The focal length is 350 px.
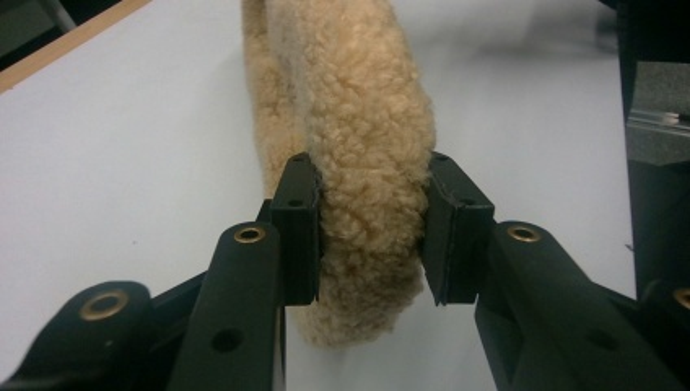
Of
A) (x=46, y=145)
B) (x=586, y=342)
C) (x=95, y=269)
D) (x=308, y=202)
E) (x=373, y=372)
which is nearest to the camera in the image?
(x=586, y=342)

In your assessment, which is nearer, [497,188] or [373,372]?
[373,372]

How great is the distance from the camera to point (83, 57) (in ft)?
1.196

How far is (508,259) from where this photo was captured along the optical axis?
0.071 m

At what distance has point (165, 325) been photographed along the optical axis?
2.71 inches

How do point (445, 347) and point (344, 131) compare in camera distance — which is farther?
point (445, 347)

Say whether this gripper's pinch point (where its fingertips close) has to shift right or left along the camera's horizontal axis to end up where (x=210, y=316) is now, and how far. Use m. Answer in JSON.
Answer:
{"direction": "left", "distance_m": 0.027}

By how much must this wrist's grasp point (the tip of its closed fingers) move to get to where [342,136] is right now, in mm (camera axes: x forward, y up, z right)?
(-13, 11, -5)

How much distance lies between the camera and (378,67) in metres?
0.095

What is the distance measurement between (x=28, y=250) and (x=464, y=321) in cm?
25.3

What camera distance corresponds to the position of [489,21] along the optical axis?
33.1 cm

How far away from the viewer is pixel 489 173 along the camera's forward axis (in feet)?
0.705

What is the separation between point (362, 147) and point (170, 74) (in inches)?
11.87

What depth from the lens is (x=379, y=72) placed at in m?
0.095

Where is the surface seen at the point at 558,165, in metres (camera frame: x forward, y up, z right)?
(0.213, 0.018, 0.130)

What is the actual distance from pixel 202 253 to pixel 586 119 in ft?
0.851

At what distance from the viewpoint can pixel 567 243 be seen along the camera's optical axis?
181 millimetres

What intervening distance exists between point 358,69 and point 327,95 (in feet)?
0.036

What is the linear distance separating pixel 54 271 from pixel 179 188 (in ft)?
0.268

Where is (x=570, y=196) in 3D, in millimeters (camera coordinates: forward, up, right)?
(198, 0, 127)

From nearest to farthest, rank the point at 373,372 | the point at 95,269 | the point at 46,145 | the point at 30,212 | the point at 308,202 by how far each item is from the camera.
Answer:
the point at 308,202
the point at 373,372
the point at 95,269
the point at 30,212
the point at 46,145

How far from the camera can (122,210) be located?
8.86 inches

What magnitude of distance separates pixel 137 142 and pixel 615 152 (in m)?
0.329

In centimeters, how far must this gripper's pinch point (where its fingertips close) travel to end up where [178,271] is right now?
13.6

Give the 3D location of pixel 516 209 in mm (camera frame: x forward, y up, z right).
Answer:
(197, -8, 96)

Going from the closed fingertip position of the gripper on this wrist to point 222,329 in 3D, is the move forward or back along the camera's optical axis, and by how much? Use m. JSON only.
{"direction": "back", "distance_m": 0.053}
